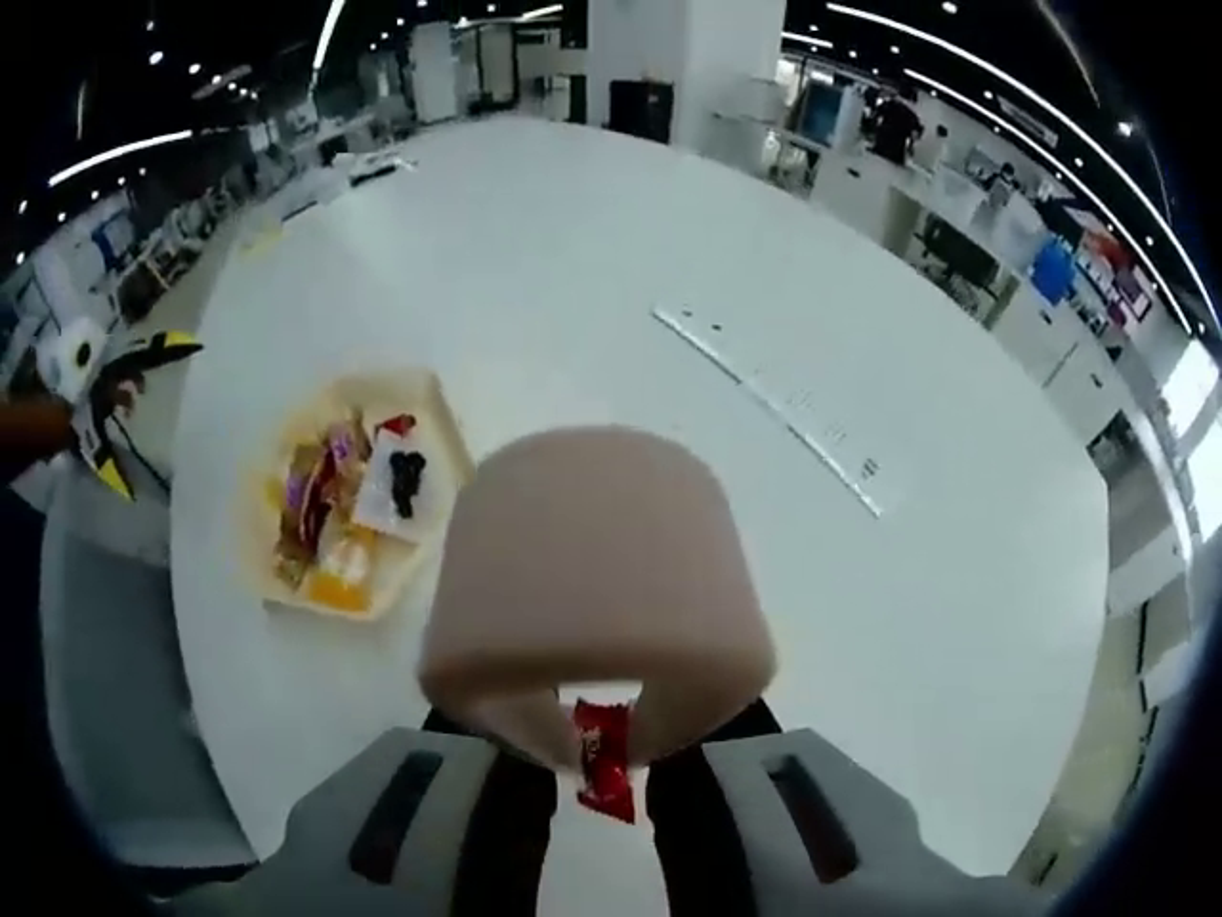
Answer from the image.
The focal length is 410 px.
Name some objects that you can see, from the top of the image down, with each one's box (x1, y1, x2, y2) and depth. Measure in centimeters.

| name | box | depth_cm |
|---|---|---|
| white cabinet | [811, 155, 895, 243] | 139.7 |
| white ruler | [653, 308, 901, 518] | 33.4 |
| colorful snack packet | [327, 409, 372, 522] | 25.2 |
| colorful snack packet | [275, 443, 334, 588] | 22.1 |
| colorful snack packet | [307, 525, 376, 615] | 21.7 |

